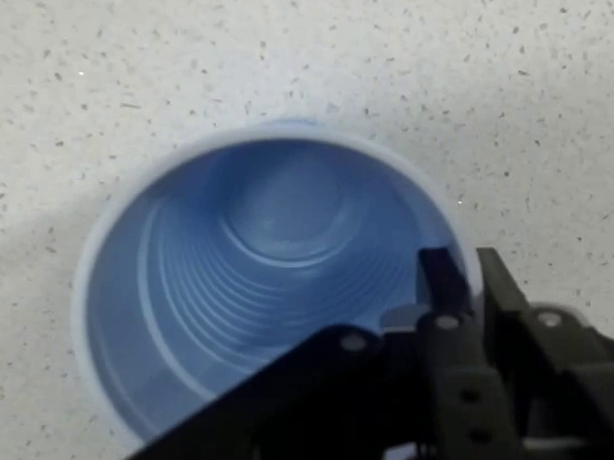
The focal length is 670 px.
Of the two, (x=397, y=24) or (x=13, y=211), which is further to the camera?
(x=13, y=211)

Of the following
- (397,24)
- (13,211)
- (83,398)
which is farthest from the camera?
(83,398)

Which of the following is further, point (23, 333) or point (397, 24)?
point (23, 333)

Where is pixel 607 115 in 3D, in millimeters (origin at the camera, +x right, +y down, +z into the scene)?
(115, -44, 250)

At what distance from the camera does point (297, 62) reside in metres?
0.244

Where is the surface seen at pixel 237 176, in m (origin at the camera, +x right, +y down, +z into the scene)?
(-0.025, -0.020, 0.247)

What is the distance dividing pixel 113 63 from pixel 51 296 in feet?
0.324

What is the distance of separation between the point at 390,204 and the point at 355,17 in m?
0.069

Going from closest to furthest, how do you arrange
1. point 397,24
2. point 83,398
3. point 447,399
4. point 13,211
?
point 447,399, point 397,24, point 13,211, point 83,398

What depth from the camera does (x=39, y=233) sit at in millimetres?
267

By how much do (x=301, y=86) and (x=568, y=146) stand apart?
106 millimetres

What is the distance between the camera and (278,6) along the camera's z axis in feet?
0.780

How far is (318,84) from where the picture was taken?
0.247 metres

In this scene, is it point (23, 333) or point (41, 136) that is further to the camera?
point (23, 333)

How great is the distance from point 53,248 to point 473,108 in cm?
17.3

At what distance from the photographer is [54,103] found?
0.820ft

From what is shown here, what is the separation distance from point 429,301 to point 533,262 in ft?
0.481

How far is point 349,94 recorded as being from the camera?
24.8 centimetres

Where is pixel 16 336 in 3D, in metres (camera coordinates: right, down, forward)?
(-0.119, 0.044, 0.283)

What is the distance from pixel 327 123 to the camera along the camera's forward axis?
25.2cm

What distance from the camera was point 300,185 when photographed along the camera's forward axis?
252 mm

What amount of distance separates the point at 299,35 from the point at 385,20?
3.1cm

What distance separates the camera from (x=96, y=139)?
25.4cm
